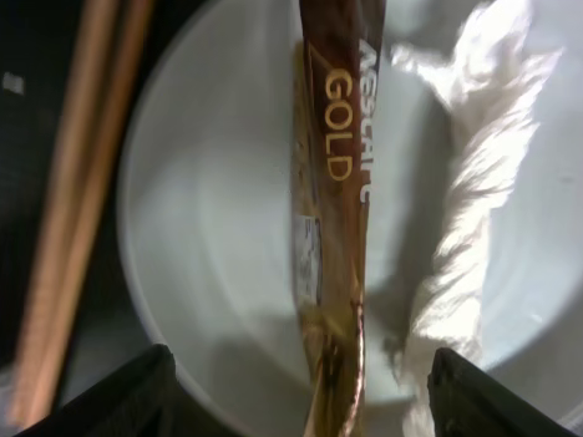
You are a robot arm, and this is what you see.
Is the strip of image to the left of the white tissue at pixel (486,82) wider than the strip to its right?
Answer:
yes
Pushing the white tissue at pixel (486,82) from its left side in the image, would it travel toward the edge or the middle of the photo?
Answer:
the edge
